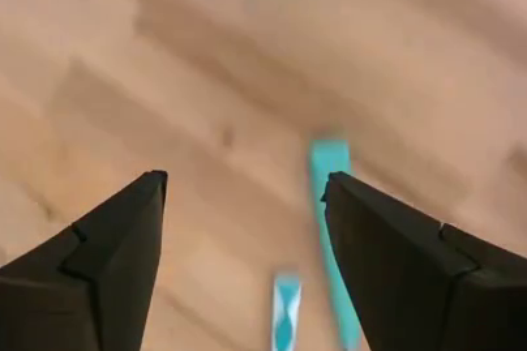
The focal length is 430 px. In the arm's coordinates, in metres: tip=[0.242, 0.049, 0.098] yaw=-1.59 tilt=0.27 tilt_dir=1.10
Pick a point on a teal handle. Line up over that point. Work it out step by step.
Teal handle: at (329, 150)
Spot straight below the gripper: (288, 110)
Error right in the picture ≈ 0.020 m
Error up in the picture ≈ -0.019 m
Picture right, in the arm's axes = (cos(yaw), sin(yaw)) = (cos(-1.59), sin(-1.59)) = (-0.019, -1.000)
Picture up, in the arm's axes = (-sin(yaw), cos(yaw)) = (1.000, -0.019)
Move = error right * picture right + error up * picture up = 0.020 * (-0.019, -1.000) + (-0.019) * (1.000, -0.019) = (-0.019, -0.020) m
Target = tip + move = (0.242, 0.049) + (-0.019, -0.020) = (0.223, 0.029) m
Length of the move = sqrt((-0.019)^2 + (-0.020)^2) = 0.028 m
Lined up before moving (within 0.02 m)? 0.028 >= 0.02, so no
